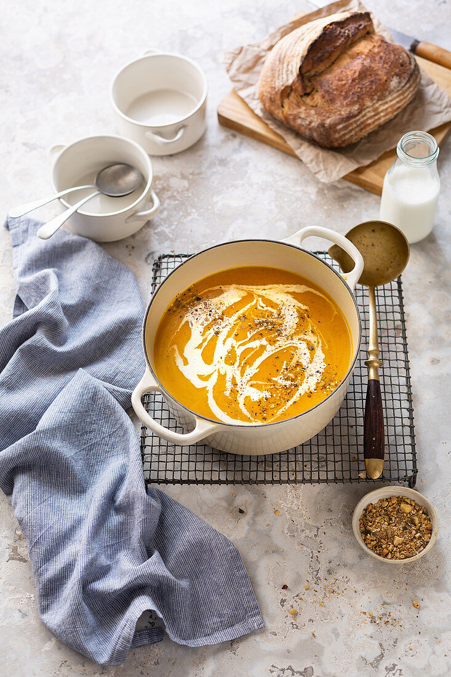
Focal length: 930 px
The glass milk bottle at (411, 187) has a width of 65 mm.
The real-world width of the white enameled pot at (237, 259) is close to 249 mm.
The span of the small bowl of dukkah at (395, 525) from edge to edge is 87 mm.
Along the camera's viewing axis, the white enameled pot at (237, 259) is 1006 mm out.
